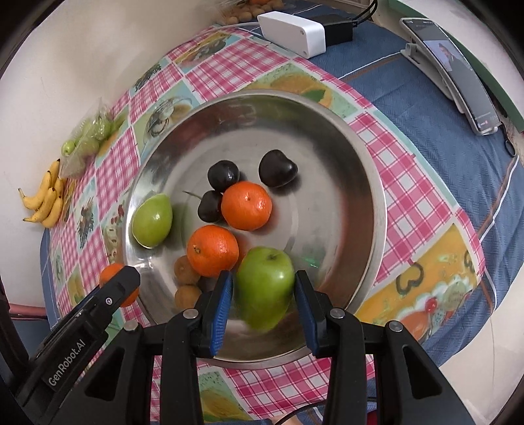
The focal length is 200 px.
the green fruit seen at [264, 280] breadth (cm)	3
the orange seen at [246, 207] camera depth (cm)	14
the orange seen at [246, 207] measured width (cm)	4
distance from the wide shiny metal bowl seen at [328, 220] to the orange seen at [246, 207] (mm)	62
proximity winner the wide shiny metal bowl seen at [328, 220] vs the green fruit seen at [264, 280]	green fruit
